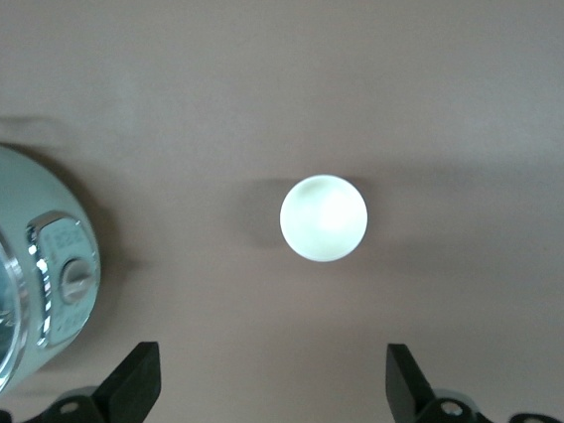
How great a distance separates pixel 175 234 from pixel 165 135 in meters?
0.11

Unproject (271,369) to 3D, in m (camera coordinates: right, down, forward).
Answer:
(-0.012, 0.189, 0.454)

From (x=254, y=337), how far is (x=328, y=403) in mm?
124

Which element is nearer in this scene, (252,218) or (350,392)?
(252,218)

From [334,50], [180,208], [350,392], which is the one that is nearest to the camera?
[334,50]

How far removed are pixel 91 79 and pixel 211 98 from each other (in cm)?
12.5

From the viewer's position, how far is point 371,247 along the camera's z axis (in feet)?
1.40

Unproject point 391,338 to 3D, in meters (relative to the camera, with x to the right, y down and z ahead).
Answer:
(0.129, 0.149, 0.443)

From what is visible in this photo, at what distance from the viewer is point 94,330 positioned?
0.45 metres

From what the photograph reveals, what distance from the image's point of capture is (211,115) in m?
0.41

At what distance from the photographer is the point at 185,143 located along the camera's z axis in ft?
1.36

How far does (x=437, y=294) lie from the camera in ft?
1.42

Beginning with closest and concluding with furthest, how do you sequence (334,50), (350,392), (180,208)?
(334,50), (180,208), (350,392)

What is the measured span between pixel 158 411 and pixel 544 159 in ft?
1.75

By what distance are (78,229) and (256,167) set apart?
0.603 feet

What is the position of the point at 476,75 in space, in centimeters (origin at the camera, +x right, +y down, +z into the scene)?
(20.3, -14.2, 39.5)

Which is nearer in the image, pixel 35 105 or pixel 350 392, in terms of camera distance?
pixel 35 105

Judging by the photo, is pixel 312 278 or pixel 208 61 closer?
pixel 208 61

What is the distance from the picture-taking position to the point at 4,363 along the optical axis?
0.32 meters

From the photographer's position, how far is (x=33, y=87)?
0.41 metres

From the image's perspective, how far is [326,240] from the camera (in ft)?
1.15

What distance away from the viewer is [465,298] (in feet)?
1.42

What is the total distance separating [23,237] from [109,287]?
5.73 inches
